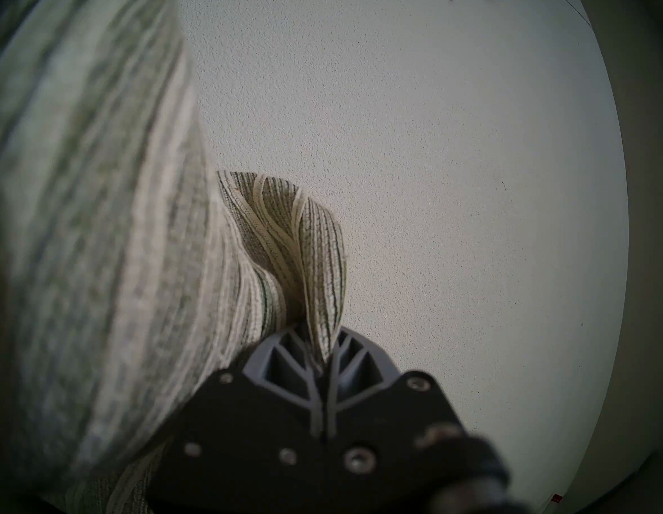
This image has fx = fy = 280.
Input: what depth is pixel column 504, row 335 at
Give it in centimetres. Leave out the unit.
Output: 61.6
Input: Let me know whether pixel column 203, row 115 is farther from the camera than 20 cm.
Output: yep
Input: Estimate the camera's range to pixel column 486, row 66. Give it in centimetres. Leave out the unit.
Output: 52.6
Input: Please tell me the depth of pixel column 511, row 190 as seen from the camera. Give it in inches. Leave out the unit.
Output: 22.9
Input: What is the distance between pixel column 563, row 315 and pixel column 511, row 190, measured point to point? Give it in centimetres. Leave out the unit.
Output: 48.6
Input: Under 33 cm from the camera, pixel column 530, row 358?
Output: nope
